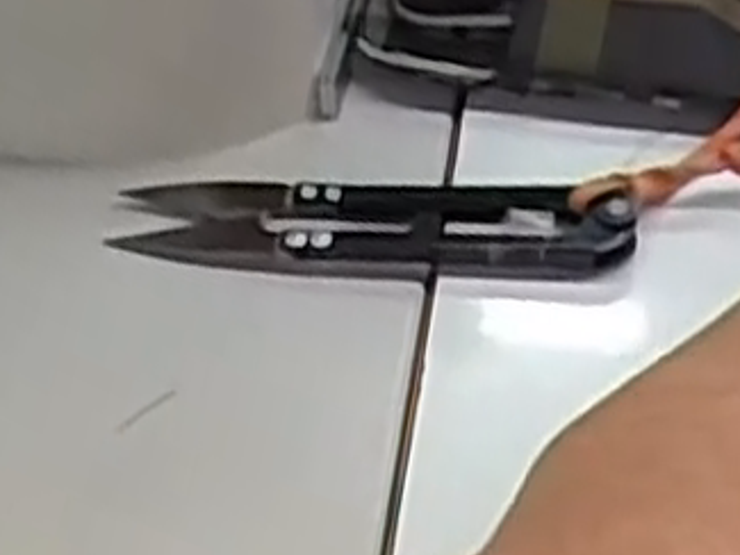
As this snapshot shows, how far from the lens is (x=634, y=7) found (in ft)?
1.181

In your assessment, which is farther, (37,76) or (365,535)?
(37,76)

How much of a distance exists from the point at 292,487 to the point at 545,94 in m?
0.108

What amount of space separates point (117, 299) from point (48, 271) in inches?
0.63

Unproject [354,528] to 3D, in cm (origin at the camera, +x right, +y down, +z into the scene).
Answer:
(-0.3, 4.4, 28.6)

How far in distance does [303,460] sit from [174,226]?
0.202ft

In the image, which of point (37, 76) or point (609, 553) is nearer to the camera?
point (609, 553)

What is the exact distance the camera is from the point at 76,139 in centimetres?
34.2

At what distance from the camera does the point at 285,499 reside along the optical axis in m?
0.289

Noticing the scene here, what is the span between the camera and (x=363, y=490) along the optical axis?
290mm

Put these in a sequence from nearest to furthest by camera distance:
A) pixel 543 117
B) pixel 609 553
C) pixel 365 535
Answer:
pixel 609 553 → pixel 365 535 → pixel 543 117

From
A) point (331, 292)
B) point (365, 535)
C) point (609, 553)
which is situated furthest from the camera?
point (331, 292)

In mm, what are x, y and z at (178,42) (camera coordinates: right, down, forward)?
(-40, -49, 337)

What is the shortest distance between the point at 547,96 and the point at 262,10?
64mm

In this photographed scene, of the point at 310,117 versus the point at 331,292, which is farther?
the point at 310,117

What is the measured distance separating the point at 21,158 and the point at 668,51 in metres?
0.141

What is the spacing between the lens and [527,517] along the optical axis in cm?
22.0

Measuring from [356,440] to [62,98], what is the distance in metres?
0.099

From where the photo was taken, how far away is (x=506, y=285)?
31.2cm

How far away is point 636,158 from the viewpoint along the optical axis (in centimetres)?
34.4

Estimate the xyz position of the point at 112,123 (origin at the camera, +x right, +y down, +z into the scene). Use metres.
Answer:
(-0.054, -0.032, 0.340)

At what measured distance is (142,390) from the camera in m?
0.300

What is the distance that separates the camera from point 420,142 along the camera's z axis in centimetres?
35.5
